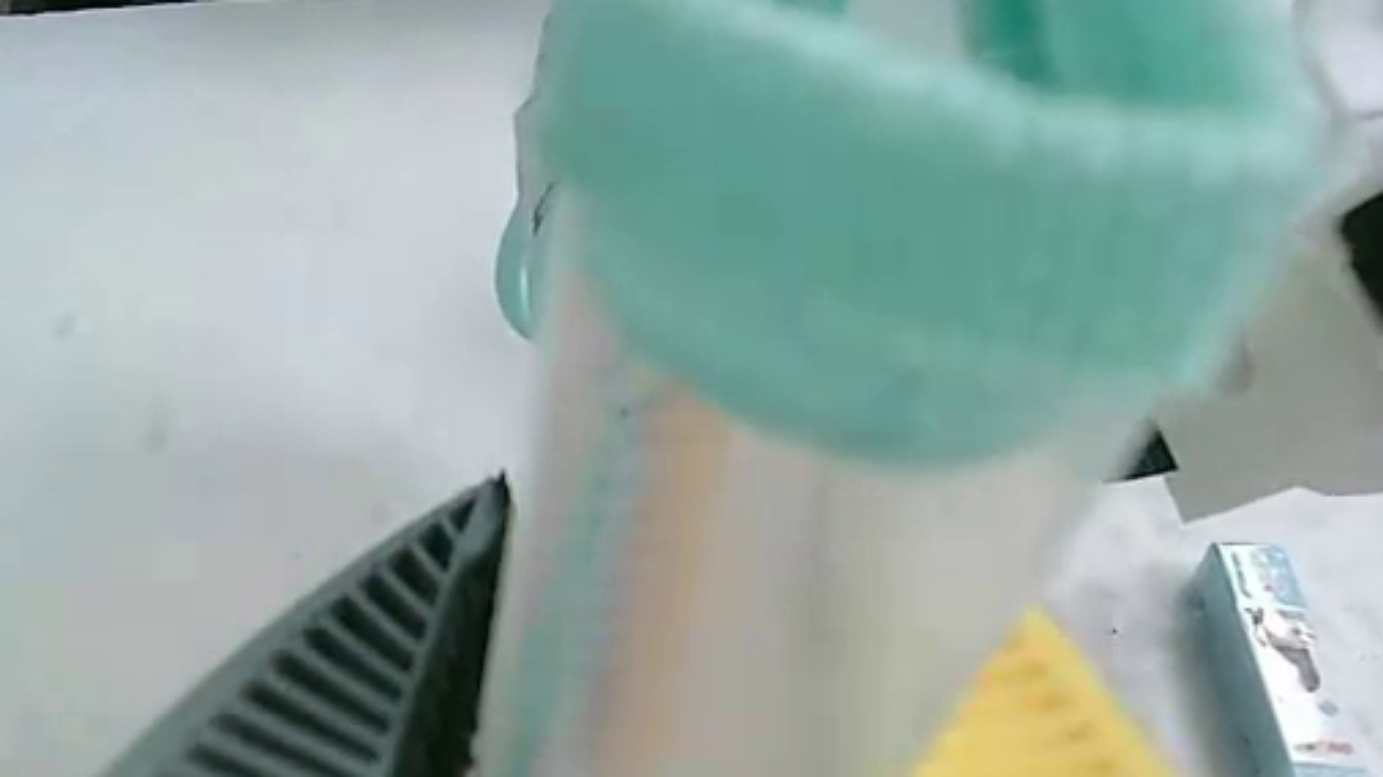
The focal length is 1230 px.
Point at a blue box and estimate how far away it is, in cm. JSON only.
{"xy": [1277, 680], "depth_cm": 24.2}
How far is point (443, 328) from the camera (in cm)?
32.8
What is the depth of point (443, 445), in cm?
29.9
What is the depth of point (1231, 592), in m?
0.258
